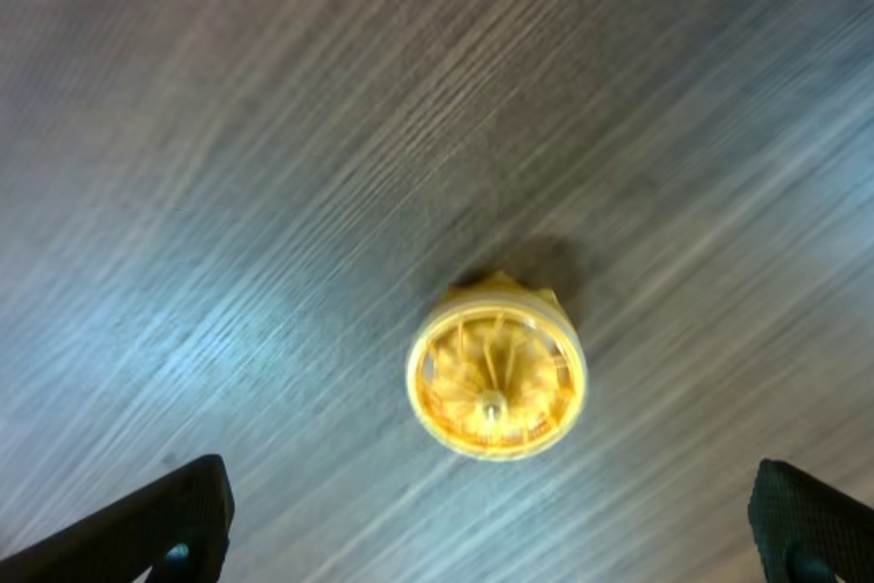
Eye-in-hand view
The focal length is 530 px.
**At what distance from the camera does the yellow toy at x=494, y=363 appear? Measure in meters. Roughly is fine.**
~0.15 meters.

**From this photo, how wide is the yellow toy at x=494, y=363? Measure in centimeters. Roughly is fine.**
~5 centimeters.

